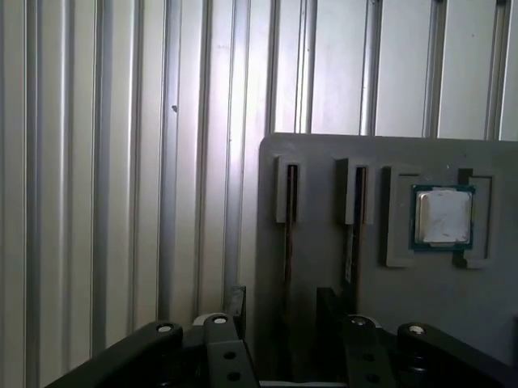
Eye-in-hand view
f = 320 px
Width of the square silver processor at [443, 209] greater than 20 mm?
Yes
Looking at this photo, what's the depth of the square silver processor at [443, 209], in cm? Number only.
17.7
